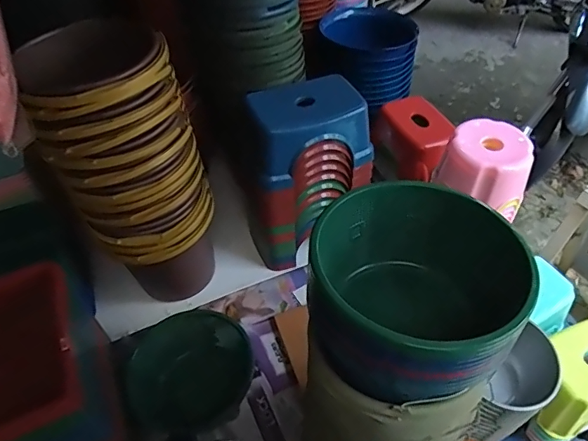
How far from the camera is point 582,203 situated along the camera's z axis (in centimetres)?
125.1

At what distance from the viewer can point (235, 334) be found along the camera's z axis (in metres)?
1.149

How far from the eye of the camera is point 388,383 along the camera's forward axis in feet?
1.773

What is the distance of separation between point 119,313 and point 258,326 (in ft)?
1.059

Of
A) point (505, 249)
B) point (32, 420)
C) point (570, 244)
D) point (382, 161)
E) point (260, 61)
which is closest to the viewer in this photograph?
point (505, 249)

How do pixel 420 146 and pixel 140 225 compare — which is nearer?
pixel 140 225

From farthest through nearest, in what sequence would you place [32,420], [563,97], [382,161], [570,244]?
[563,97] → [570,244] → [382,161] → [32,420]

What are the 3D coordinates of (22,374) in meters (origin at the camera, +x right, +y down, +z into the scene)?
(-0.408, 0.233, 0.752)

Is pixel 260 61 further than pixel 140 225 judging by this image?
Yes

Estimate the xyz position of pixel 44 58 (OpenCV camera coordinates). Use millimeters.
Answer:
(-433, -283, 864)

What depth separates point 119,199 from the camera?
0.882 m

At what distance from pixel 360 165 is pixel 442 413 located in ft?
2.102

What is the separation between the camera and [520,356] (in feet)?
2.809

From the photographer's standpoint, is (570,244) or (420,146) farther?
(570,244)

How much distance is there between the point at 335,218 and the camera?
0.617m

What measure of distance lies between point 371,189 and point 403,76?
34.40 inches

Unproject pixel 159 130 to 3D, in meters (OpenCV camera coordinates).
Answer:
(-0.233, -0.157, 0.852)

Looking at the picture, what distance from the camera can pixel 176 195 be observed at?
933 mm

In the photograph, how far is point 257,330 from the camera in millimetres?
1171

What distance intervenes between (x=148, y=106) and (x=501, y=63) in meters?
2.370

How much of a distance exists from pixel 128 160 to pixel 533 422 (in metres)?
0.955

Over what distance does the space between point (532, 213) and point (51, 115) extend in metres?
1.820

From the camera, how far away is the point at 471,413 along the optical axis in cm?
59.4
